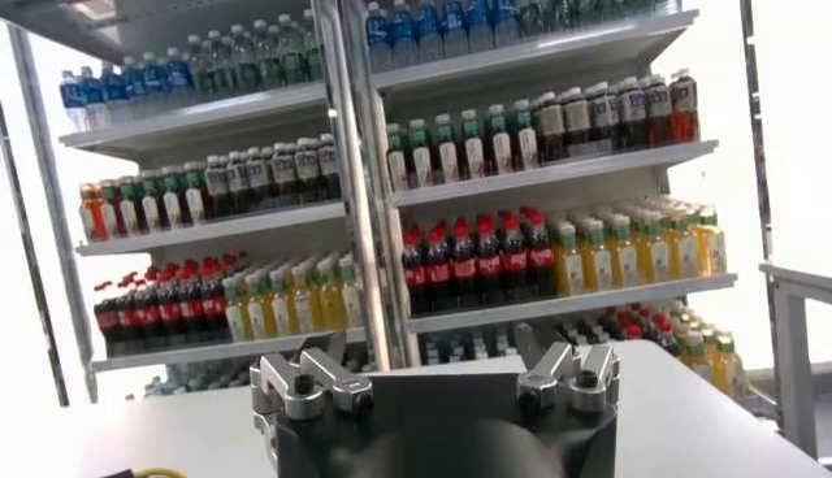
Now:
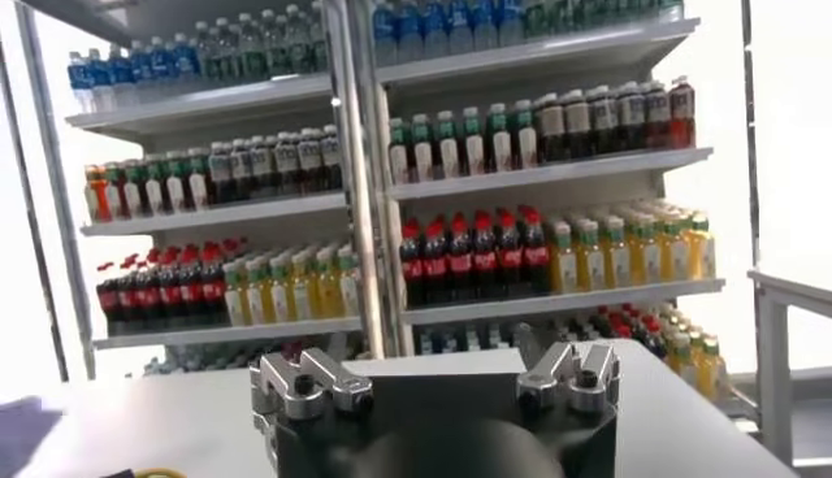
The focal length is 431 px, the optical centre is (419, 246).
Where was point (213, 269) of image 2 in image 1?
[213, 284]
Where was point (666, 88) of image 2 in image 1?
[666, 82]
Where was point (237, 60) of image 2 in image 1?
[230, 72]
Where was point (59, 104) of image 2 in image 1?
[53, 124]
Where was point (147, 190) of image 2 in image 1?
[143, 206]
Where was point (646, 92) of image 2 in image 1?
[647, 87]
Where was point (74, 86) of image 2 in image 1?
[67, 105]
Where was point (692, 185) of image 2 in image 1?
[697, 179]
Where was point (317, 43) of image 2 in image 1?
[311, 52]
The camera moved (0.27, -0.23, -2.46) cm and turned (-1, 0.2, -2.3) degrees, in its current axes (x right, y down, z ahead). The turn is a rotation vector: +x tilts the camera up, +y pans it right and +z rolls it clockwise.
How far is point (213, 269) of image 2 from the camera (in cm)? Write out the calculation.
In image 1: (213, 284)
Lens distortion: small
Corrected for the turn = (213, 284) rotated by (1, -0.2, 2.3) degrees = (210, 268)
Shift in x = 210 - 213 = -3 px, too small to triangulate
Estimated depth ~ 130.4 cm
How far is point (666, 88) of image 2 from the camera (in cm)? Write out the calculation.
In image 1: (666, 82)
Lens distortion: small
Corrected for the turn = (666, 82) rotated by (1, -0.2, 2.3) degrees = (672, 84)
Shift in x = 672 - 666 = 6 px, too small to triangulate
Estimated depth ~ 115.0 cm
